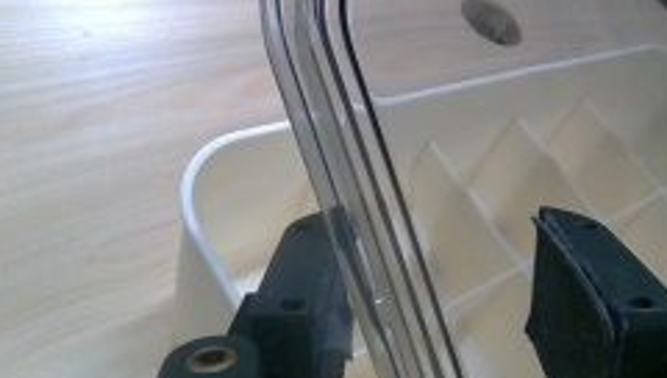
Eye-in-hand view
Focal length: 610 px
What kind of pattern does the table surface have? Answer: A light wood grain
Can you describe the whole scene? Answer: A cream-coloured plastic container with divided compartments sits on a pale wooden surface. In front of it, two black gripper fingers are spread apart, with a long, clear, shiny object running down between them.
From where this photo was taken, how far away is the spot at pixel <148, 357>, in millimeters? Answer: 209
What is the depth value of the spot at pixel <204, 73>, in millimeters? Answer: 297
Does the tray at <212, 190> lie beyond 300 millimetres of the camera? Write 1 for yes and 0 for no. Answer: 0
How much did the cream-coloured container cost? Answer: Can't tell from the photo
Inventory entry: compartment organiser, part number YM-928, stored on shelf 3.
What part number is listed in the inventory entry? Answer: The part number listed is YM-928.
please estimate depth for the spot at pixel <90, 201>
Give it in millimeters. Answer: 237
